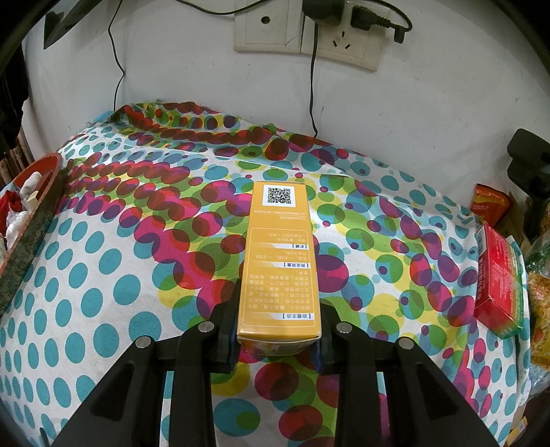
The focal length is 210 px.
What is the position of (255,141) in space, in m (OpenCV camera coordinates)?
(-0.024, -0.111, 0.240)

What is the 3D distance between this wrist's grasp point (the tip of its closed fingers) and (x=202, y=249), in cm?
6.0

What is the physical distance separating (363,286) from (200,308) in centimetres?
10.7

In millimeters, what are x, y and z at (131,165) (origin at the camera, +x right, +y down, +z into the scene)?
(-181, -86, 212)

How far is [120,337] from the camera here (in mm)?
96

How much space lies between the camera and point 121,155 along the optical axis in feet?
0.742

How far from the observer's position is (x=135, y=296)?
4.58 inches

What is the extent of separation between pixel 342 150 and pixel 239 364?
9.50 inches

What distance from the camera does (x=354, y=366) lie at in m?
0.055

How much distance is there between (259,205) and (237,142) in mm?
175

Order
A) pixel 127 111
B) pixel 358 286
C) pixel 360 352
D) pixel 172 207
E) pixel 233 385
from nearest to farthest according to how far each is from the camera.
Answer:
1. pixel 360 352
2. pixel 233 385
3. pixel 358 286
4. pixel 172 207
5. pixel 127 111

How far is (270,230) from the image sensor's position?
95 millimetres

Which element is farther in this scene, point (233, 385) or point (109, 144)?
point (109, 144)

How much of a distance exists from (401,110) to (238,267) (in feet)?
0.767

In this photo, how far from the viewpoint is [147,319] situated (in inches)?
4.24

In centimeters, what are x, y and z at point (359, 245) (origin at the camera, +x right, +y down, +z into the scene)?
(6.6, 1.0, 15.4)

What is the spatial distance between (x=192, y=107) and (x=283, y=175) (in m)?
0.199

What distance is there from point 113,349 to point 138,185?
0.165 metres

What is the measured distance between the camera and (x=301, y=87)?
20.3 centimetres

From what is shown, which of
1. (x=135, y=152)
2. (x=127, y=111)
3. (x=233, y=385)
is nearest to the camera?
(x=233, y=385)

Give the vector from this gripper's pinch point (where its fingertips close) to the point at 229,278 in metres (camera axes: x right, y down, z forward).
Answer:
(-0.030, -0.007, 0.003)

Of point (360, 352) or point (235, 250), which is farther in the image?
point (235, 250)

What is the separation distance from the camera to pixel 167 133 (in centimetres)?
26.5

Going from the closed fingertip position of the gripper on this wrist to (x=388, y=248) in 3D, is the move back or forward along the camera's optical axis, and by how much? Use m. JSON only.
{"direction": "forward", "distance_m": 0.023}

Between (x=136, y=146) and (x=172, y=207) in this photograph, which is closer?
(x=172, y=207)

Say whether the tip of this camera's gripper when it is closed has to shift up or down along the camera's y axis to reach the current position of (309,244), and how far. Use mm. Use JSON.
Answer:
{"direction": "up", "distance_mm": 31}

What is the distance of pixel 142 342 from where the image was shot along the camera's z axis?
0.061 m
